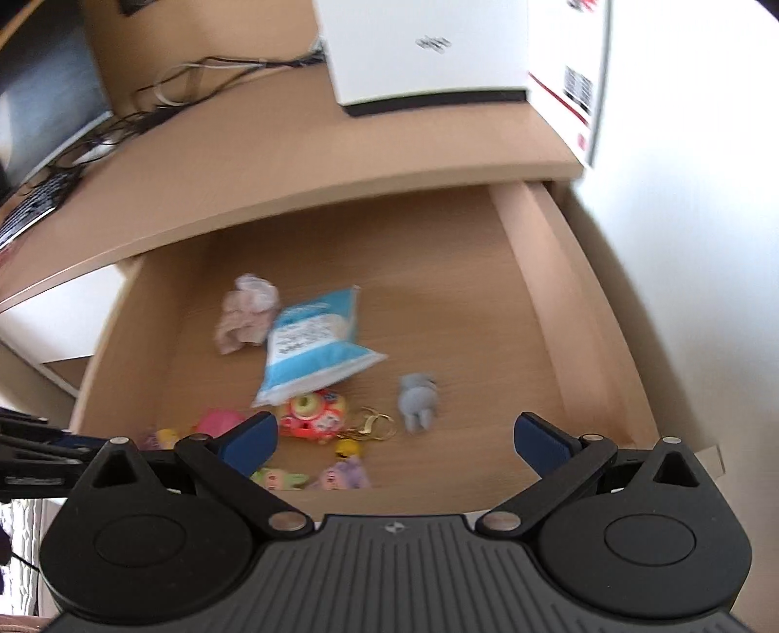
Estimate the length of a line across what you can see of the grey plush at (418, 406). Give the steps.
Physical span ~ 5.6 cm
Endpoints: (418, 373), (418, 431)
Apparent span = 431 - 373 = 58 px
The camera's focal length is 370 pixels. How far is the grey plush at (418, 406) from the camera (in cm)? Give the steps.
Depth = focal length * physical span / apparent span = 370 * 5.6 / 58 = 35.7 cm
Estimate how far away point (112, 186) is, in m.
0.497
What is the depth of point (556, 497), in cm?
6.4
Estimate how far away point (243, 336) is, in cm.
40.1
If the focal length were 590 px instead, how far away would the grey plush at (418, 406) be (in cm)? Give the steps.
Depth = focal length * physical span / apparent span = 590 * 5.6 / 58 = 57.0 cm
